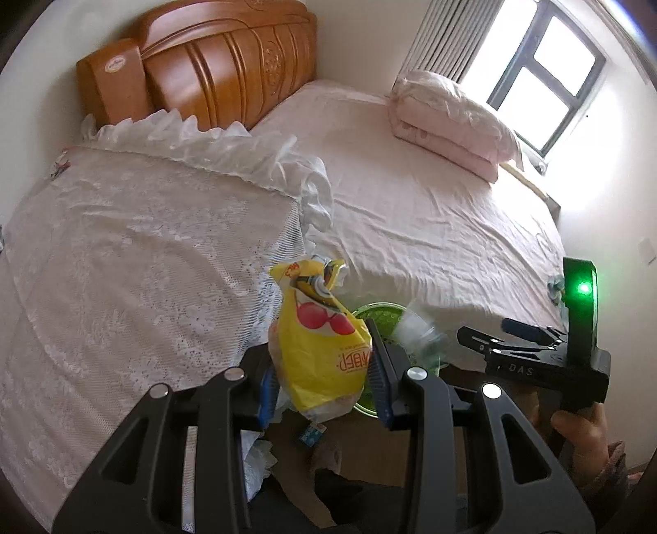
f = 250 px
Prompt: Between the small blue wrapper at x=312, y=436 and point x=317, y=55, what's the distance?
Response: Between the small blue wrapper at x=312, y=436 and point x=317, y=55, the distance is 210.3 centimetres.

Prompt: is the folded pink quilt at x=448, y=123 behind point x=389, y=242 depth-wise
Write 1 for yes and 0 for no.
Response: 1

Prompt: Guess how far the yellow snack bag at x=316, y=341 is from the lens.
Response: The yellow snack bag at x=316, y=341 appears at a camera distance of 8.3 centimetres.

Prompt: Tell which is farther away: the green perforated basket at x=382, y=316 or the small blue wrapper at x=312, y=436.
Response: Checking the green perforated basket at x=382, y=316 against the small blue wrapper at x=312, y=436, the farther from the camera turns out to be the small blue wrapper.

Prompt: Measure how far point x=186, y=147 and the green perforated basket at x=382, y=316 are from each other.
Response: The actual distance between point x=186, y=147 and the green perforated basket at x=382, y=316 is close to 55.5 centimetres.

